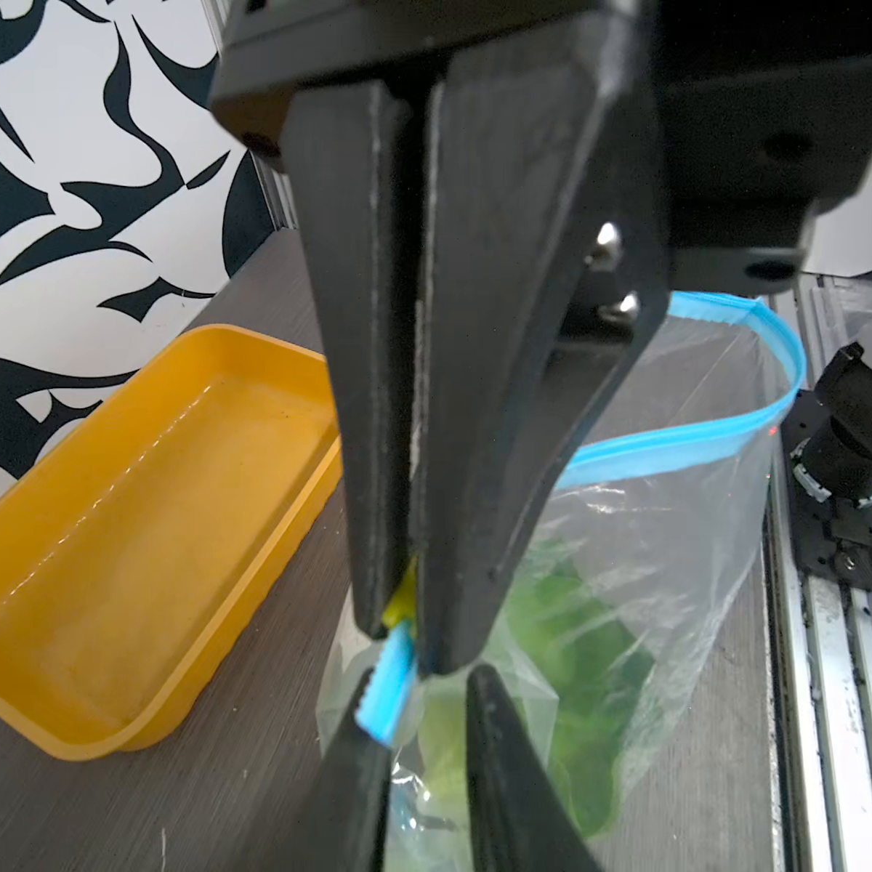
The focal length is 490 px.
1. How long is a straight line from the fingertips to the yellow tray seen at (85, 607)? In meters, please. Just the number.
0.45
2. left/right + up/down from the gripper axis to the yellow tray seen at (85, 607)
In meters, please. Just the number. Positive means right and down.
-0.29, 0.24
